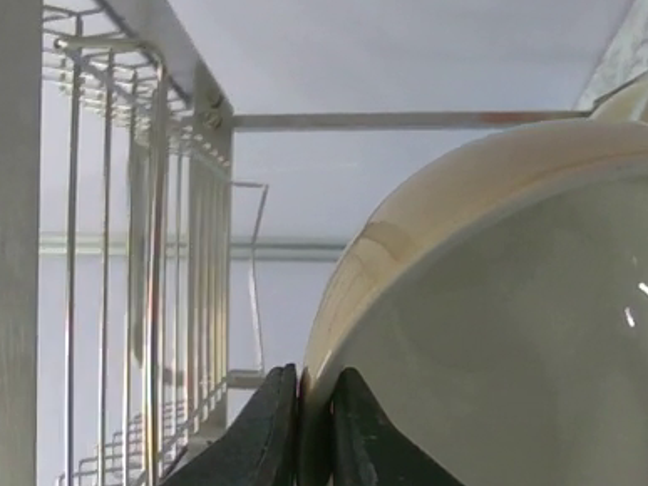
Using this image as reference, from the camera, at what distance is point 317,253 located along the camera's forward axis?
1.110 m

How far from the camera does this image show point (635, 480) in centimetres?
17.4

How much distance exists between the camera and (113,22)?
0.325 meters

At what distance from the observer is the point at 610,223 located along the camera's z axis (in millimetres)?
165

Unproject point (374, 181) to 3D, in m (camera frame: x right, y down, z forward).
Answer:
(0.066, -0.080, 0.970)

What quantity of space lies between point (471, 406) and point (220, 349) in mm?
371

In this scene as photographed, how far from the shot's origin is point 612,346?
177mm

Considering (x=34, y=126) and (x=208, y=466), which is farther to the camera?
(x=34, y=126)

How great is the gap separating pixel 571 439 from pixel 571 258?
0.047m

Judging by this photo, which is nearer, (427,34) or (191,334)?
(191,334)

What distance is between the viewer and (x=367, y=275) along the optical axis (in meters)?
0.131

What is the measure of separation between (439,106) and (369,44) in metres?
0.130

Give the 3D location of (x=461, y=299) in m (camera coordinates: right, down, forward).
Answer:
(0.033, 0.014, 0.175)

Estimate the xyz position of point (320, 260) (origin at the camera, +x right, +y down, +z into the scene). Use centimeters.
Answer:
(-0.5, 2.8, 111.2)

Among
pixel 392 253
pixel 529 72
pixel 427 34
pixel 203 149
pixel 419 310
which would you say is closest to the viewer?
pixel 392 253

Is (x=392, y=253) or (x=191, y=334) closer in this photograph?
(x=392, y=253)

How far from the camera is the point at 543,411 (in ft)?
0.596

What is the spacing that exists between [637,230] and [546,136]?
4.3 cm

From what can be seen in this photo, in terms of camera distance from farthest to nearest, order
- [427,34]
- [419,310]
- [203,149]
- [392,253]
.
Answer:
[427,34], [203,149], [419,310], [392,253]

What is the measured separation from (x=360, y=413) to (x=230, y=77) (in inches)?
27.80

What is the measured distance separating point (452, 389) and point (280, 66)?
630 mm

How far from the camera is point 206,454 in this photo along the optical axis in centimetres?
9.5

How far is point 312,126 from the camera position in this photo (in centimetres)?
54.5
